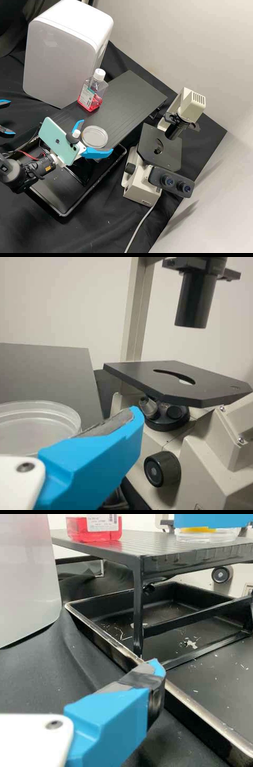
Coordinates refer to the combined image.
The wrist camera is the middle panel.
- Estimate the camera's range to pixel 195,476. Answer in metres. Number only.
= 0.298
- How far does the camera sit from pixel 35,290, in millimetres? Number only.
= 911
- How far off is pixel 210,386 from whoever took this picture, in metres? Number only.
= 0.344
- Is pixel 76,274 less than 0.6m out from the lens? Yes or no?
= no
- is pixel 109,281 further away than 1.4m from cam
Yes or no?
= no
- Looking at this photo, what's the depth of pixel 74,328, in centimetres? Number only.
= 98.6
